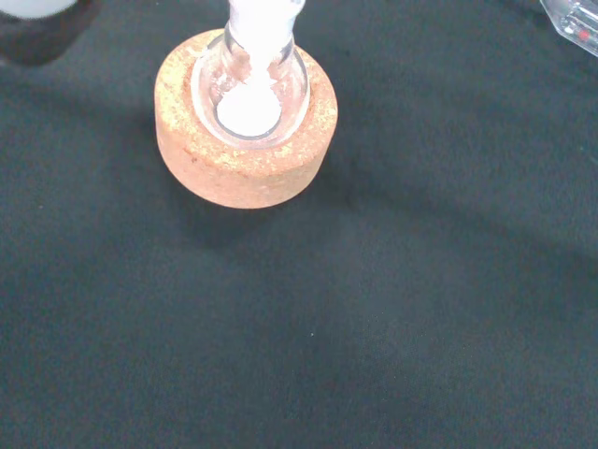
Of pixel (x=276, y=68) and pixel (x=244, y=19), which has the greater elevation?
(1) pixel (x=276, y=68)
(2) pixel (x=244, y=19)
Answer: (2)
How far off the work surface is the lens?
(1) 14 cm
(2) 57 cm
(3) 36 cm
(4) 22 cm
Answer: (4)
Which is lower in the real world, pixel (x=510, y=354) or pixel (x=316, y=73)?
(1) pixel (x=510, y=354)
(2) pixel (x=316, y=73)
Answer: (1)
